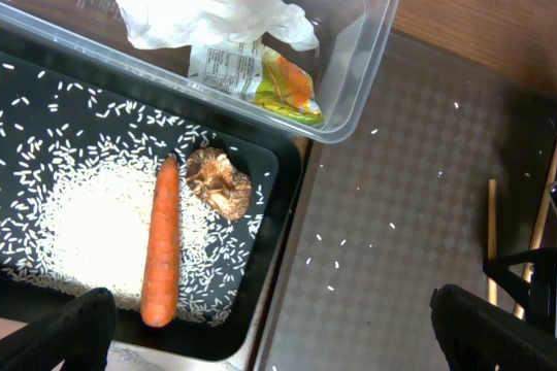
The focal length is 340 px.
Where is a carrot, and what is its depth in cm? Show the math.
Position in the image: (163, 254)
Endpoints: (155, 325), (176, 162)
Apparent span = √((176 − 155)² + (325 − 162)²) = 164 px
Real span ≈ 13.0 cm
Depth = focal length × real span ÷ apparent span = 340 × 13.0 ÷ 164 = 27.0 cm
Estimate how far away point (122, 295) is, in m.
0.28
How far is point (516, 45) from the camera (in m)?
0.36
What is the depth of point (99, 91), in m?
0.27
